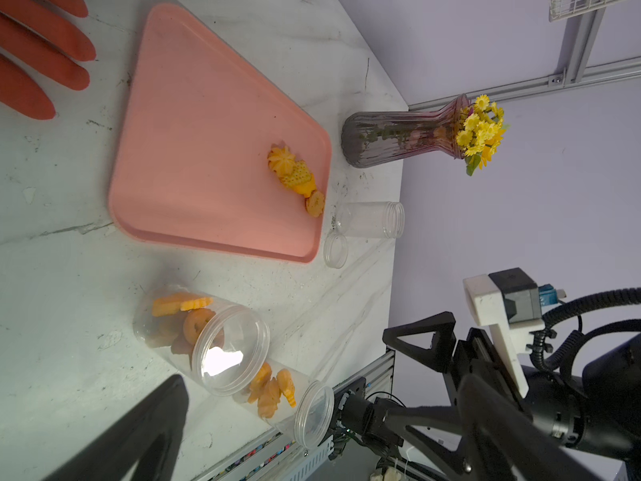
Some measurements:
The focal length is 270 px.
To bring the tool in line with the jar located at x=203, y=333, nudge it left.
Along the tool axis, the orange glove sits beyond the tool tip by sixteen centimetres.
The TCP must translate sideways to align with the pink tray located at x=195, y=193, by fifteen centimetres left.
